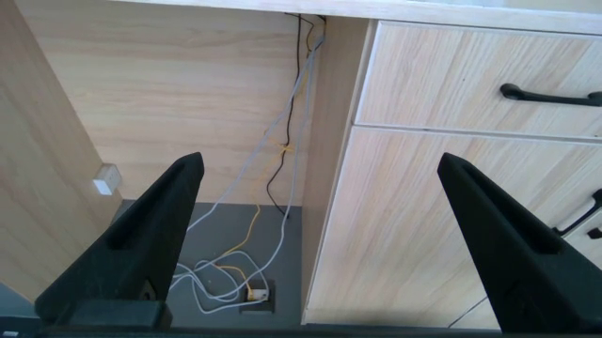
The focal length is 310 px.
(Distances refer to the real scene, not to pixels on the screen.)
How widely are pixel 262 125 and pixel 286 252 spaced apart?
1.523 ft

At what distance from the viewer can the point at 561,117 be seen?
37.4cm

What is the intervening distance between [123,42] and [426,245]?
0.877m

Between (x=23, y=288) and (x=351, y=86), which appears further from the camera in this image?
(x=23, y=288)

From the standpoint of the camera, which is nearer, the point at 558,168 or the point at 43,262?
the point at 558,168

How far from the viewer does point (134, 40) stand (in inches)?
32.79

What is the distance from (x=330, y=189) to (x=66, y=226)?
3.015 ft

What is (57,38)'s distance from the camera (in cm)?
83.5

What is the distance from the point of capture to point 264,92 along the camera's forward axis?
93.0cm

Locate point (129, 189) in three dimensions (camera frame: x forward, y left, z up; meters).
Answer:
(1.251, 0.670, -0.013)

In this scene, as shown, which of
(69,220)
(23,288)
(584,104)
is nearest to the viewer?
(584,104)

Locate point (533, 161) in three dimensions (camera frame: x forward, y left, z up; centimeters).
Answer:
(42.6, -30.0, 3.4)

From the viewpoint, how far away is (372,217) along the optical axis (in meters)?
0.526

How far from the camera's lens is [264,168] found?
3.780 ft

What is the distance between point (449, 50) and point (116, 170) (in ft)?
3.839

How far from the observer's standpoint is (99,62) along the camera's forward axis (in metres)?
0.878

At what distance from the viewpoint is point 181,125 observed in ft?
3.372

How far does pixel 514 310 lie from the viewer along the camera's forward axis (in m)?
0.091

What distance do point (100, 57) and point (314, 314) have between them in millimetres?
894

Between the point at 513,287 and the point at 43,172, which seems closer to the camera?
the point at 513,287

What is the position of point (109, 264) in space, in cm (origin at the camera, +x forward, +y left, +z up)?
(8.0, 4.7, -1.9)

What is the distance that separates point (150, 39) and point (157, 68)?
3.09 inches

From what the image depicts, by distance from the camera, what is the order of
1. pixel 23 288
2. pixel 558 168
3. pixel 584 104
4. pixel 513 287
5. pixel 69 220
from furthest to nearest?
pixel 69 220, pixel 23 288, pixel 558 168, pixel 584 104, pixel 513 287
